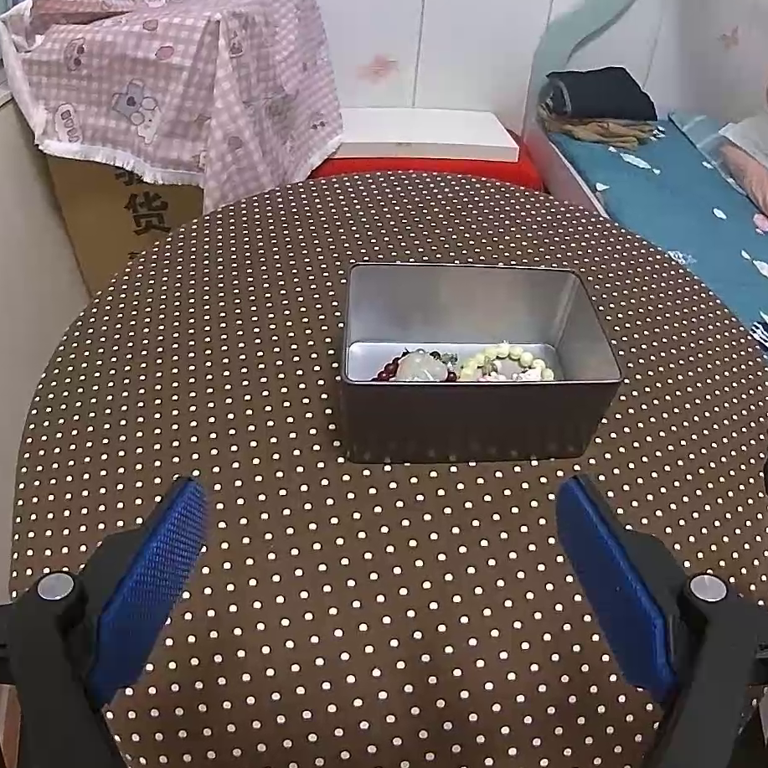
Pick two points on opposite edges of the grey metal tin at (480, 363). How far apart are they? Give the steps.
Actual span ≈ 12.0 cm
Endpoints: (479, 462), (482, 266)
Span in pixels = √((482 - 479)² + (462 - 266)²) = 196 px
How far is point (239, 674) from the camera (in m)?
0.20
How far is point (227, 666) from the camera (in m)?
0.20
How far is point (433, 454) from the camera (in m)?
0.28
